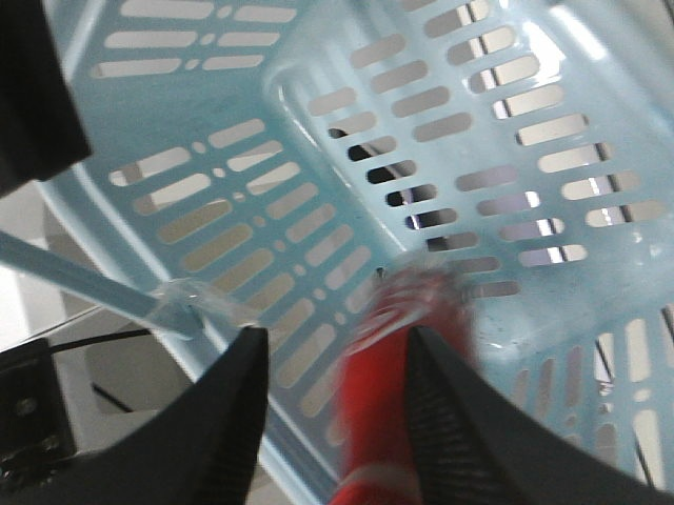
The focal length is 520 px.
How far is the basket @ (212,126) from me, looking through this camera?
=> 31.4 centimeters.
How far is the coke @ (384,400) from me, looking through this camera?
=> 15.8 centimeters.
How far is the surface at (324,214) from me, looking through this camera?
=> 35.2 centimeters.
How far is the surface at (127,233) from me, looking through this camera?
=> 24.7 centimeters.
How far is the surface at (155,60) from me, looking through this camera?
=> 25.8 centimeters.
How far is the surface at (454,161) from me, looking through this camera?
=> 31.1 centimeters.
